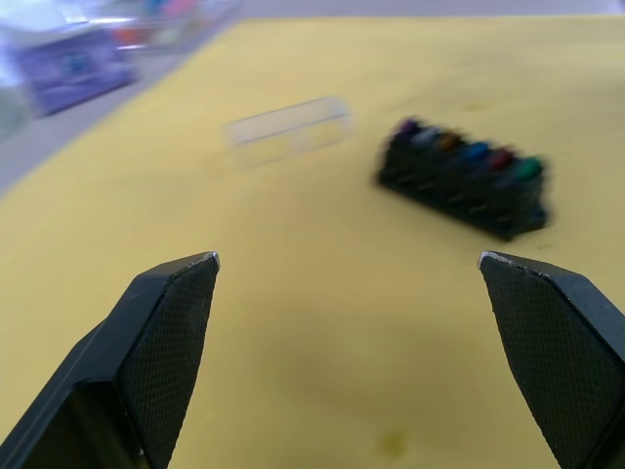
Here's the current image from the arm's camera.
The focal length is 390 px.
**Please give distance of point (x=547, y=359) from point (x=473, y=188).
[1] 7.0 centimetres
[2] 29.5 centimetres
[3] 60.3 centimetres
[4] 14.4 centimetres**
[4] 14.4 centimetres

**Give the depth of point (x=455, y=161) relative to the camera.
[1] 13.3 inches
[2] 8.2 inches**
[2] 8.2 inches

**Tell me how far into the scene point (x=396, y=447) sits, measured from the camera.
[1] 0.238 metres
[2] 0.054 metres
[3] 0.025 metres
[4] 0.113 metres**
[4] 0.113 metres

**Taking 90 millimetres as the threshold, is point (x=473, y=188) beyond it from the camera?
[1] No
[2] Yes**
[2] Yes

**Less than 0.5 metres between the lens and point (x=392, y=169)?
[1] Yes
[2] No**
[1] Yes

